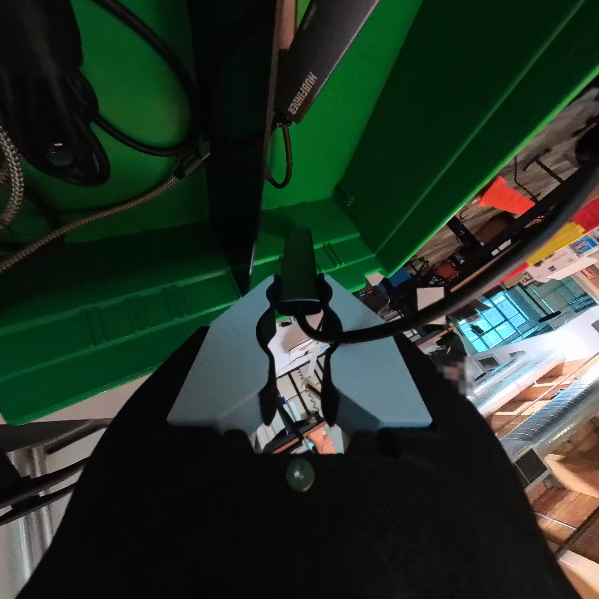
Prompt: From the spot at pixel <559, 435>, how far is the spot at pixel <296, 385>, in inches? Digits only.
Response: 134.4

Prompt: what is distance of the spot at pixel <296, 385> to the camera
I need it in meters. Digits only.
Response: 4.164

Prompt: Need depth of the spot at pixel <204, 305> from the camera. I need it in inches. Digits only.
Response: 7.0

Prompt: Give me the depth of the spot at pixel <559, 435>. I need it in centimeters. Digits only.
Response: 305.7

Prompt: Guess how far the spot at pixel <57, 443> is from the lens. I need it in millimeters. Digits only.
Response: 2967

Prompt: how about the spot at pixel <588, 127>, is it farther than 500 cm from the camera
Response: No.

